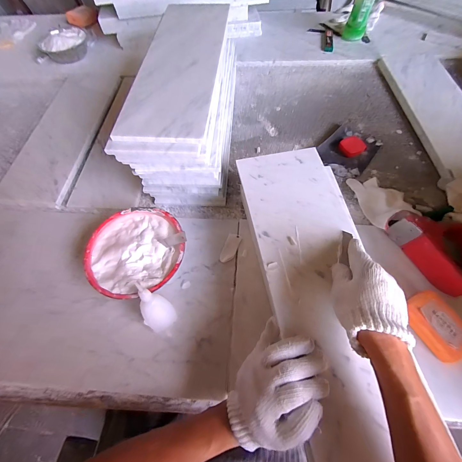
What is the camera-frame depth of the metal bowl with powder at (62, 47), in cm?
75.6
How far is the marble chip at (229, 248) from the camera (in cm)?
45.6
